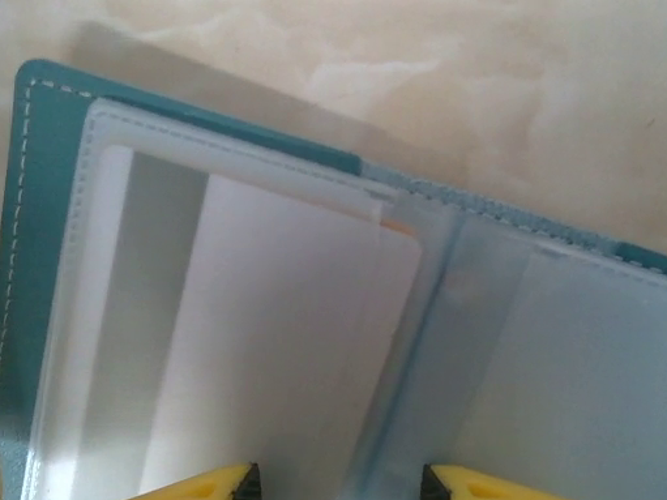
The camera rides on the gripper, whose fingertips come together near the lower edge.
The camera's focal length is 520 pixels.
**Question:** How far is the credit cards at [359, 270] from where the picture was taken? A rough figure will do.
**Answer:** 8 centimetres

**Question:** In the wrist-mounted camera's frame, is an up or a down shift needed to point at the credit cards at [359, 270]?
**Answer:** up

